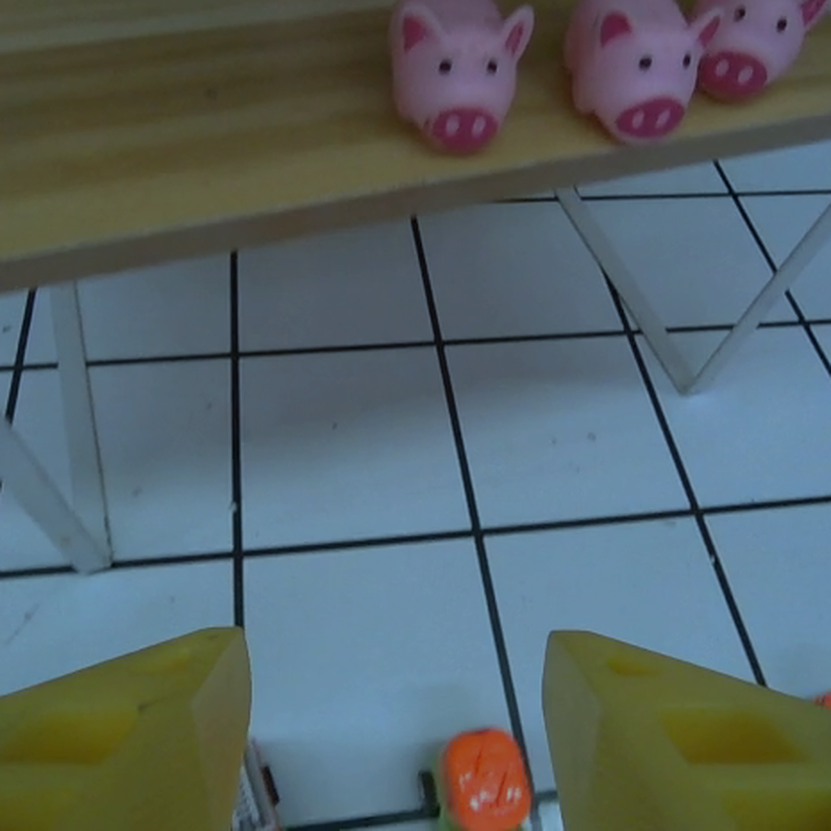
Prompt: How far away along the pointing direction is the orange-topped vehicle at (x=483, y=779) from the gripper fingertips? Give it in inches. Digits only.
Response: 2.9

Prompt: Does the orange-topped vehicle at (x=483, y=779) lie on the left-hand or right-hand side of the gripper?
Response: right

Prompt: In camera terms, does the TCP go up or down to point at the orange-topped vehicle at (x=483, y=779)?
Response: down

